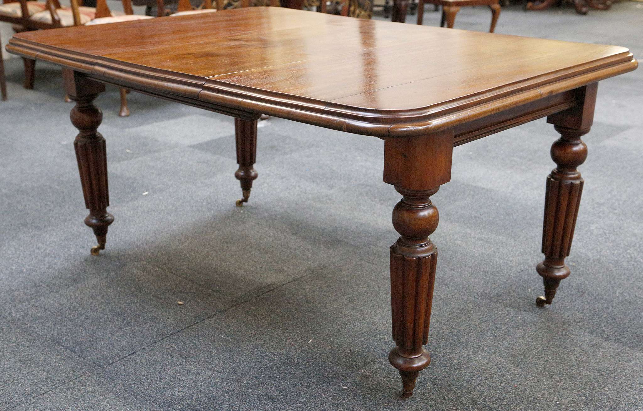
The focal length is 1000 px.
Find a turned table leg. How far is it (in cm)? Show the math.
Position in the image: (414, 244)
Endpoints: (407, 395), (418, 138)
Size in pixels = sqrt((418 - 407)^2 + (395 - 138)^2) = 257 px
Real size ≈ 63.2 cm
Distance from the camera = focal length * real size / size in pixels = 1000 * 63.2 / 257 = 245.9 cm
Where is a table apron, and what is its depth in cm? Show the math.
Position in the image: (514, 117)
Endpoints: (453, 138), (575, 96)
Size in pixels = sqrt((575 - 453)^2 + (138 - 96)^2) = 129 px
Real size ≈ 33.0 cm
Distance from the camera = focal length * real size / size in pixels = 1000 * 33.0 / 129 = 255.8 cm
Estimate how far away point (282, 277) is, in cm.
330.2
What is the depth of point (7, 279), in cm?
327.7
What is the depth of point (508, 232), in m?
3.63
